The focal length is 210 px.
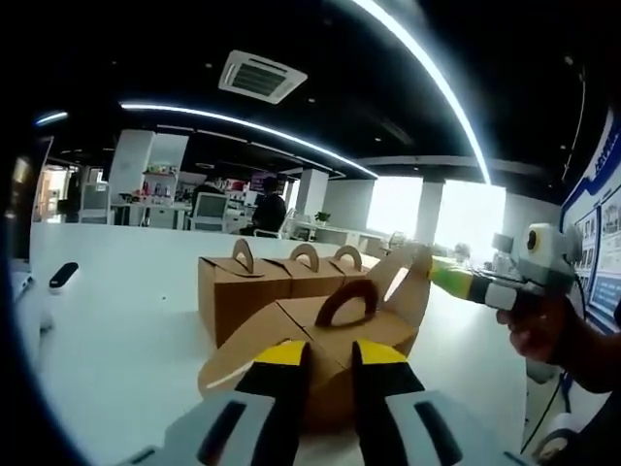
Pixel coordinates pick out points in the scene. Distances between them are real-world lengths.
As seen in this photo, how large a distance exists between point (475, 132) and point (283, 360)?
10.811 ft

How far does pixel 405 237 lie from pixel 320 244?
12.306ft

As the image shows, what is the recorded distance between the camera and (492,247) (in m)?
3.065

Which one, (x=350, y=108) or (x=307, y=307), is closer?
(x=307, y=307)

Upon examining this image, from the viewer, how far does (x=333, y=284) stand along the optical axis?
0.300m

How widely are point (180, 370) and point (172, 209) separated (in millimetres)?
3033

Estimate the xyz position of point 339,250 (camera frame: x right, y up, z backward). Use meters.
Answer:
(0.025, -0.001, -0.393)

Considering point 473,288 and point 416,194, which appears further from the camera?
point 416,194

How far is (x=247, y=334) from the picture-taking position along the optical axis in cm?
12.9

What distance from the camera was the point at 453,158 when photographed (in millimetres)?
3045

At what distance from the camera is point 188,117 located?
2.750 m

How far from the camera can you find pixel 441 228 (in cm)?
398.8

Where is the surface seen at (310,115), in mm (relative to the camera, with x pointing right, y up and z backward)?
(-265, 2219, -2820)

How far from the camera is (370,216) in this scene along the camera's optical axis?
17.276 ft

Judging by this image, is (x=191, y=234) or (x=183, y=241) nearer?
(x=183, y=241)

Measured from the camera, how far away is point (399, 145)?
11.092 ft

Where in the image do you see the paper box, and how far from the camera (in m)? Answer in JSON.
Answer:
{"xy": [320, 340], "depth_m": 0.123}

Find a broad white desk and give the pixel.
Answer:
(116, 330)

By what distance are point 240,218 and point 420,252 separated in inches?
120.40
